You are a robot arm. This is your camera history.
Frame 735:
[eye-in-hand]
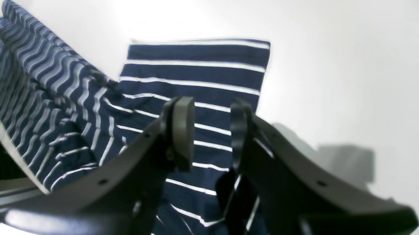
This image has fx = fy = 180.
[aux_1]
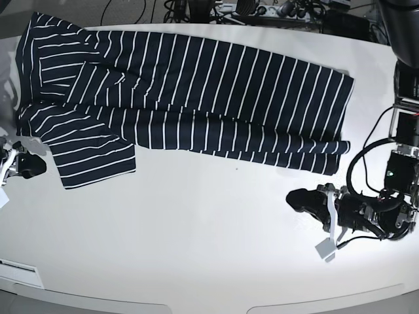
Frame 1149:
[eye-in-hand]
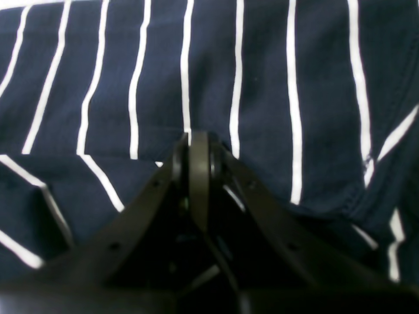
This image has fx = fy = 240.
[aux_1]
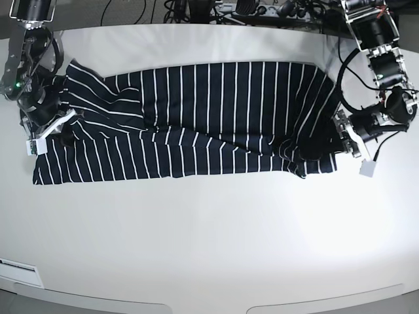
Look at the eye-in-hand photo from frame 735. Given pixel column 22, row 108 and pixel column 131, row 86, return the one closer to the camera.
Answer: Pixel column 131, row 86
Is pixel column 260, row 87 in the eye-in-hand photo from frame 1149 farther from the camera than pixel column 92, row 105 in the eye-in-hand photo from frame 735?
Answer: Nope
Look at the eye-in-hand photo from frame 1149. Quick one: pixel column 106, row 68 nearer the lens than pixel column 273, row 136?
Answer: Nope
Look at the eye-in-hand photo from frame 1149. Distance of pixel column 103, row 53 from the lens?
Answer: About 6.3 in
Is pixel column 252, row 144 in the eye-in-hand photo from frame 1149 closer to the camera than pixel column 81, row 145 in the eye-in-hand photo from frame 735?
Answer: Yep
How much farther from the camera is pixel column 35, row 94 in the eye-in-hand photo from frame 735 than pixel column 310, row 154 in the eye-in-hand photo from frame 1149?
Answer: 8.3 in
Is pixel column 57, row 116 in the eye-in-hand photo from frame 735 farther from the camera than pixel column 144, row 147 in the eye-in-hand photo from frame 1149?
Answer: Yep
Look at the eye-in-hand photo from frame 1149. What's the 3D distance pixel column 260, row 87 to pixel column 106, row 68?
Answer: About 4.0 in
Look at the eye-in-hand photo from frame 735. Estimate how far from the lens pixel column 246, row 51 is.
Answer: About 7.9 in
